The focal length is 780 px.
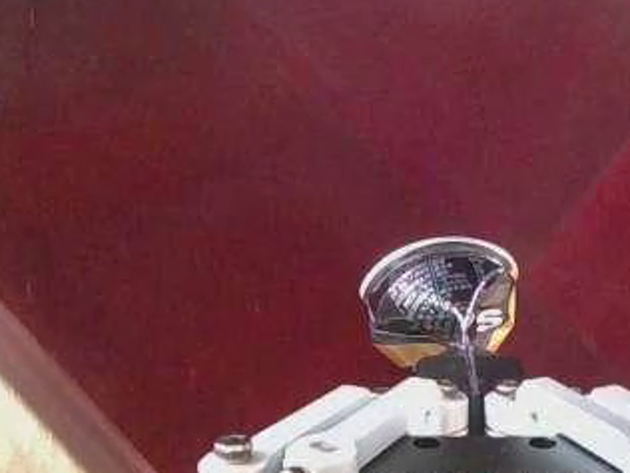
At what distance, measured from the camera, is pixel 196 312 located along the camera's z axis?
627 mm

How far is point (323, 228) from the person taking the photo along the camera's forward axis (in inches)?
27.61

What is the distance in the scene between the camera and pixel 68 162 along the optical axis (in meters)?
0.632

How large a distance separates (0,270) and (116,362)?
0.398 feet

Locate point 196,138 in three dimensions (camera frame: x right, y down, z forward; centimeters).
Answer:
(-9.9, -8.4, 68.0)

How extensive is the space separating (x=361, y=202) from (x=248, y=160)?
0.366 ft

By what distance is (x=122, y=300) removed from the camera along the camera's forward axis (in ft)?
2.013

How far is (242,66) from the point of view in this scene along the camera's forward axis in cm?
72.1

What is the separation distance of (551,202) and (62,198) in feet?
1.409

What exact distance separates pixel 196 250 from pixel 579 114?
354 mm

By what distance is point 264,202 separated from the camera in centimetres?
67.9

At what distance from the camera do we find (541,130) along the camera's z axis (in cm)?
70.5

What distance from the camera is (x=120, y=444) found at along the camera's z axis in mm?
541

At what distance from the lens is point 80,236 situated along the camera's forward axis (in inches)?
24.25

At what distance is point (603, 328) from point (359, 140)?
0.302 meters

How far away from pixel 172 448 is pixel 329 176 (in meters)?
0.267

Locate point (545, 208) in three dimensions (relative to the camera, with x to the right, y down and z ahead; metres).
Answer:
(0.223, -0.027, 0.736)

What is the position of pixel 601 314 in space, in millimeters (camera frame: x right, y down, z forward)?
(280, 77, 740)
